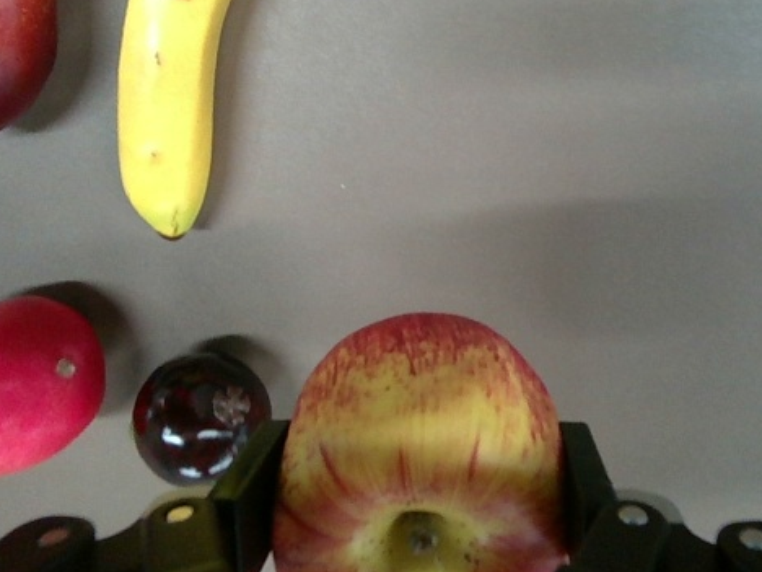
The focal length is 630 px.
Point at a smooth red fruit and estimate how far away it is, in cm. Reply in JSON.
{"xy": [12, 383], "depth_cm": 25.6}
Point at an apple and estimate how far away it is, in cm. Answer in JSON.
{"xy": [417, 460], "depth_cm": 12.1}
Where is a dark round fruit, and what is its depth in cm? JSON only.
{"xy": [201, 416], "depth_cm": 27.3}
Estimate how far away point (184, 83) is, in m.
0.248
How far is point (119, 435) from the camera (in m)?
0.332
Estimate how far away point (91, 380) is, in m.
0.284
